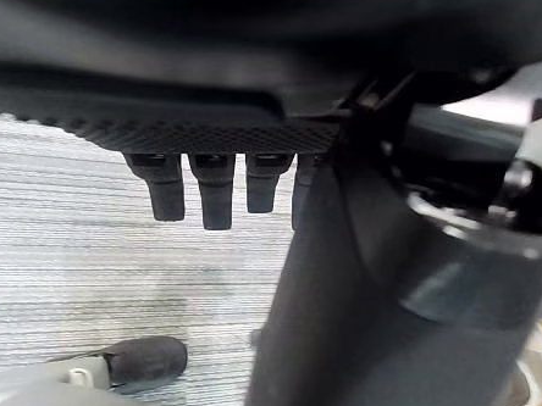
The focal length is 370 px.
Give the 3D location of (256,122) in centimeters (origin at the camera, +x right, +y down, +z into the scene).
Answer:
(-0.3, -1.6, 7.3)

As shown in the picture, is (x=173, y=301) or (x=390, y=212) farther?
(x=173, y=301)

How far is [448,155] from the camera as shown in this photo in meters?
0.063

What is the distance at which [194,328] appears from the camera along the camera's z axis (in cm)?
56.6

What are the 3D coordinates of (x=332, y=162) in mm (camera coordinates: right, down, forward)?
(12, -7, 70)

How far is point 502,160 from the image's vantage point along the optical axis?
0.205ft

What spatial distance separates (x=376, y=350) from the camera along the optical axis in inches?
2.58

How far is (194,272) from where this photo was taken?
1.908 feet

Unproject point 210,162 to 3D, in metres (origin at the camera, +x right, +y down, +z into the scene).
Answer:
(-0.020, -0.013, 0.123)

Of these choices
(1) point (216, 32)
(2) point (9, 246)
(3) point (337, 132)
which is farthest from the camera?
(2) point (9, 246)

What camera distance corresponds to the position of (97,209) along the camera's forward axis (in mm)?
563

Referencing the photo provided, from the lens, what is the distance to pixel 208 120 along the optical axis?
0.073 metres

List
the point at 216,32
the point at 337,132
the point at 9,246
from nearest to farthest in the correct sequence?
the point at 216,32, the point at 337,132, the point at 9,246

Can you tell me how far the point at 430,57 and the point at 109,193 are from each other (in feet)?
1.918

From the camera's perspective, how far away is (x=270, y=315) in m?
0.088

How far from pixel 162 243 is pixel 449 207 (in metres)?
0.555

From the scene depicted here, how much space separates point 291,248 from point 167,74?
44 millimetres

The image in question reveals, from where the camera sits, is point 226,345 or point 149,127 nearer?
point 149,127

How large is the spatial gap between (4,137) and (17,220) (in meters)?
0.129

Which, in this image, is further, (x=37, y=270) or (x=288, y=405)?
(x=37, y=270)

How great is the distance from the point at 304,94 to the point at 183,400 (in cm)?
58.3

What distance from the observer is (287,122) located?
0.248 feet

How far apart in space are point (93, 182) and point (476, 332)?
0.597 m
